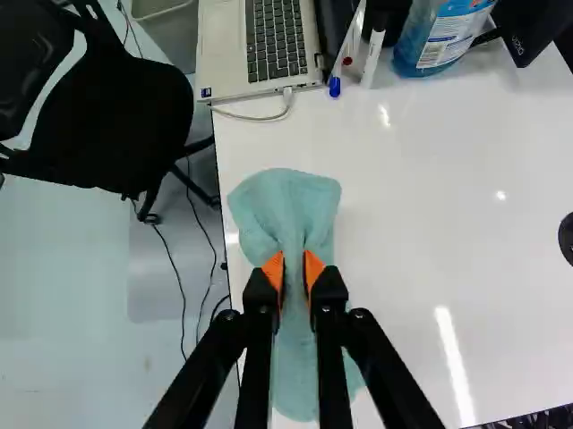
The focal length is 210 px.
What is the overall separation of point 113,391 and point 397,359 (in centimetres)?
158.4

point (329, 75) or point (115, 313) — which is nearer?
point (329, 75)

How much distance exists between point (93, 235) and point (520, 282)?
1.75 m

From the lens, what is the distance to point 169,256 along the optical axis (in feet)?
3.77

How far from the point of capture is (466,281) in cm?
27.4

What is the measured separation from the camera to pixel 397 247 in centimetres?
29.2

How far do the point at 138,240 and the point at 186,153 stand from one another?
56.8 cm

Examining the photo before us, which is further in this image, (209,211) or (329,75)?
(209,211)

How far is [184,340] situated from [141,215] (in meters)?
0.69

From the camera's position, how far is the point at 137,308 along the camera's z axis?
1.12m

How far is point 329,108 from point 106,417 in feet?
5.60

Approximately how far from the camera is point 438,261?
28.3cm

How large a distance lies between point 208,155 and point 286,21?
3.218 ft

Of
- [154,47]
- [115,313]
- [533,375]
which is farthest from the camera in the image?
[154,47]

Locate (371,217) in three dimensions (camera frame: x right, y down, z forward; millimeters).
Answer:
(109, -7, 304)

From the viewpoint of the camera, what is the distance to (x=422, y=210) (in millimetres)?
298

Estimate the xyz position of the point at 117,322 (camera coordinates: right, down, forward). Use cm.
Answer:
(-94.0, 53.0, 111.7)

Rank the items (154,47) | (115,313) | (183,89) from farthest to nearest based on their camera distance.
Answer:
(154,47), (115,313), (183,89)

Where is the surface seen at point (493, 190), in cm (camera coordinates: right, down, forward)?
(27.8, -4.5, 29.3)

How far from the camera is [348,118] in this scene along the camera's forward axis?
340 millimetres

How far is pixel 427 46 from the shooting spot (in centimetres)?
28.6

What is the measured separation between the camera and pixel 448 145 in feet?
1.03

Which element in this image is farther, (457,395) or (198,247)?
(198,247)
